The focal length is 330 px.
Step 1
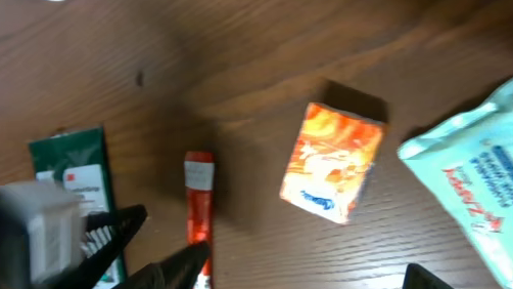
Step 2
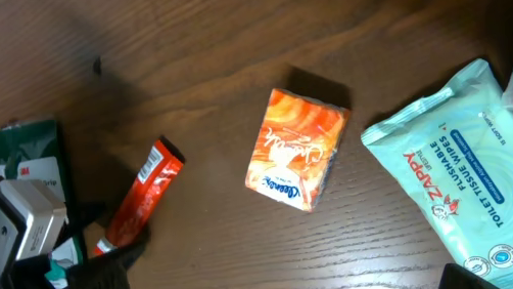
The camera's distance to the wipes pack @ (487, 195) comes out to 7.5 in.
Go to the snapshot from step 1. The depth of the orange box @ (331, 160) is 8.8 in.
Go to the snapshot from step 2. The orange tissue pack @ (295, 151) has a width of 2.1 in.
